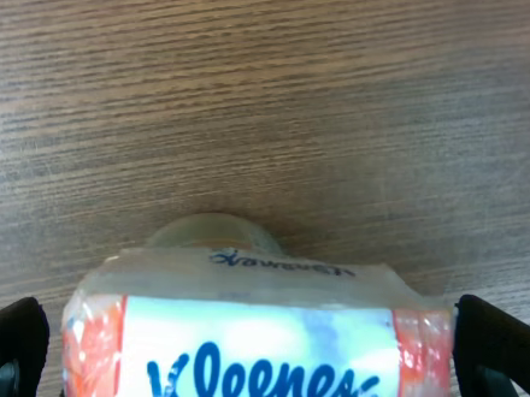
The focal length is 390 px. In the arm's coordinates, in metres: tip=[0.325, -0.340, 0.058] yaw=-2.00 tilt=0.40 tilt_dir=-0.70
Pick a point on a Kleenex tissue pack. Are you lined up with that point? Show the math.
Kleenex tissue pack: pixel (257, 343)
Spot straight below the gripper: (231, 250)
Error right in the image ~ -0.003 m
Error up in the image ~ 0.013 m, ignoring height (the point only appears below the landing spot because of the viewpoint)
Image right, in the arm's axes = (cos(yaw), sin(yaw)) = (cos(-2.00), sin(-2.00)) = (-0.416, -0.909)
Image up, in the arm's axes = (-sin(yaw), cos(yaw)) = (0.909, -0.416)
Move = error right * image right + error up * image up = -0.003 * (-0.416, -0.909) + 0.013 * (0.909, -0.416) = (0.013, -0.003) m
Target = tip + move = (0.325, -0.340) + (0.013, -0.003) = (0.338, -0.343) m
Distance to move = sqrt(0.013**2 + (-0.003)**2) = 0.013 m
Lined up (within 0.02 m)? 0.013 < 0.02, so yes
